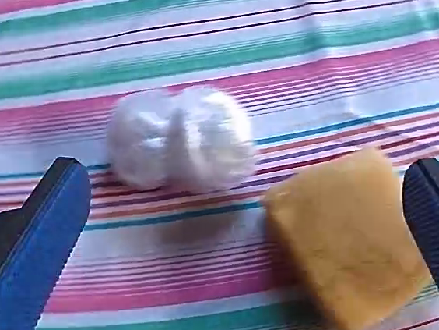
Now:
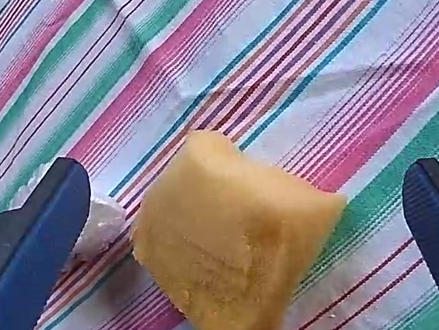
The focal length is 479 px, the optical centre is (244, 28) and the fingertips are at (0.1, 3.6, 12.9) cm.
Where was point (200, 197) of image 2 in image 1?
[383, 198]
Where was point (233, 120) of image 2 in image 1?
[385, 152]
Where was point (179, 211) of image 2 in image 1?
[354, 199]
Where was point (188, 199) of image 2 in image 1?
[368, 194]
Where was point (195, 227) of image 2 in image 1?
[372, 220]
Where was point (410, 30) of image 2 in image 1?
out of view
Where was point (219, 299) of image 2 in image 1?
[365, 287]
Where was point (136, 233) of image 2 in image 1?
[280, 197]
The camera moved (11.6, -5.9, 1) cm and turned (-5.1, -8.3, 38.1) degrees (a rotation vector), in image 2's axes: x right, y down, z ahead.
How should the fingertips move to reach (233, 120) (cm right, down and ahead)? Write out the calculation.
Same point in image 1: (385, 152)
Lens distortion: large, but it has little effect on this depth
With the camera's turn undone = (385, 152) rotated by (5.1, 8.3, -38.1) degrees = (494, -25)
Parallax in x = 494 - 233 = 261 px
Pixels from centre = 494 - 244 = 250 px
Depth = (focal length * move right - pixels from centre * move ahead) / parallax = (479 * 11.6 - 250 * 1) / 261 = (5556.4 - 250) / 261 = 5306.4 / 261 = 20.3 cm
Right of the camera = (x - centre x) * depth / focal length = (233 - 244) * 20.3 / 479 = -0.5 cm
Down from the camera = (y - centre y) * depth / focal length = (120 - 28) * 20.3 / 479 = 3.9 cm
Offset = (right, down, depth) - fingertips = (-0.5, 3.9, 20.3) - (0.1, 3.6, 12.9) = (-0.6, 0.3, 7.4) cm
Would closing now pinch that exact spot? no
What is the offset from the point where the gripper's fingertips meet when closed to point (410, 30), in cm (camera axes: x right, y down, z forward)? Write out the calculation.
Same point in image 1: out of view, so can't triangulate
Depth ≈ 17.1 cm
Right of the camera ≈ 6.2 cm
Down from the camera ≈ 0.1 cm
Offset = (right, down, depth) - fingertips = (6.2, 0.1, 17.1) - (0.1, 3.6, 12.9) = (6.1, -3.5, 4.2) cm
Would closing now pinch that exact spot? no
